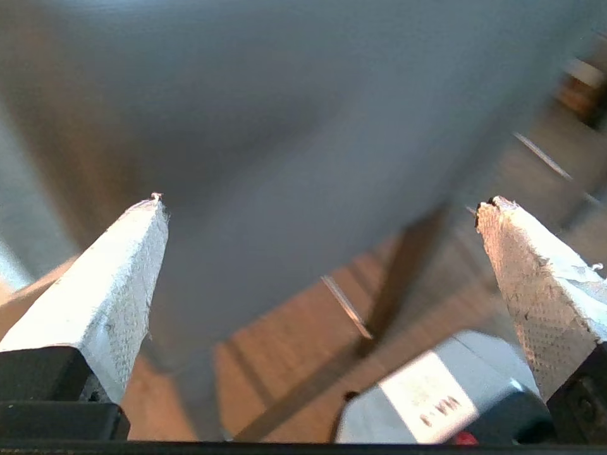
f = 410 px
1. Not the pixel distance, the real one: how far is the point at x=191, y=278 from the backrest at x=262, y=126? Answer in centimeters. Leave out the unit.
9.9
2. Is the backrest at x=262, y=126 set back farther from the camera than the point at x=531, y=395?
no
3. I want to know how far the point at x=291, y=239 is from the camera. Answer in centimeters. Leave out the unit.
25.0
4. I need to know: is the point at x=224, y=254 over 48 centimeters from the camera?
no
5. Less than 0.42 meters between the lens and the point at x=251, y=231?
yes
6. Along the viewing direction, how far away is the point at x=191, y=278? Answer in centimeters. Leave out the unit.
22.1
